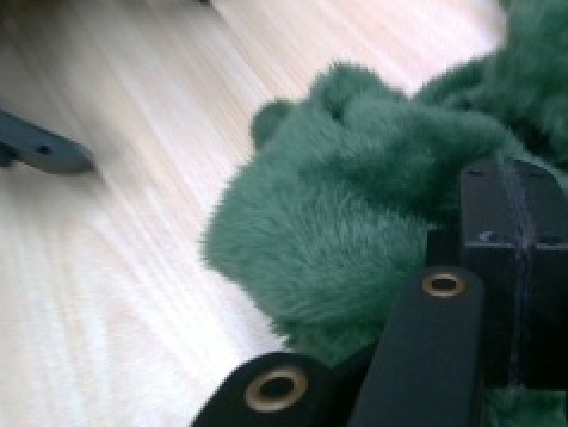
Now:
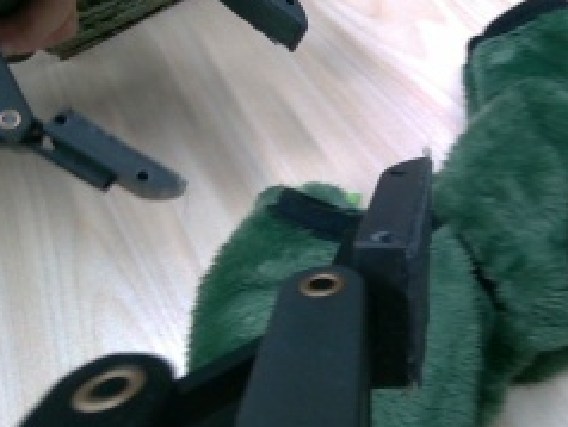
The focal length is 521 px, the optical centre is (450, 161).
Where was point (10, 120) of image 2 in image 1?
moved
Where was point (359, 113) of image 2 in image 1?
[363, 9]
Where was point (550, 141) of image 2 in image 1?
out of view
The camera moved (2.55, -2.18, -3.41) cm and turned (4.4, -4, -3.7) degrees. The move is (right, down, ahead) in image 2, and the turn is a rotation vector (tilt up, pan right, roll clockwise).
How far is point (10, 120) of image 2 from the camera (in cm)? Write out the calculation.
Match in image 1: it moved, so can't triangulate
Depth by eye: about 14.6 cm
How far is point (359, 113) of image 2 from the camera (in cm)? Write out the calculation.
Match in image 1: (363, 9)
Lens distortion: small
Corrected for the turn = (363, 9) rotated by (-4.4, 4, 3.7) degrees = (410, 49)
Shift in y = 49 - 113 = -64 px
Pixels from centre = 49 - 161 = -112 px
Depth = (focal length * move down - pixels from centre * move ahead) / shift = (521 * (-2.18) - (-112) * (-3.41)) / (-64) = (-1135.78 - 381.92) / (-64) = -1517.7 / (-64) = 23.7 cm
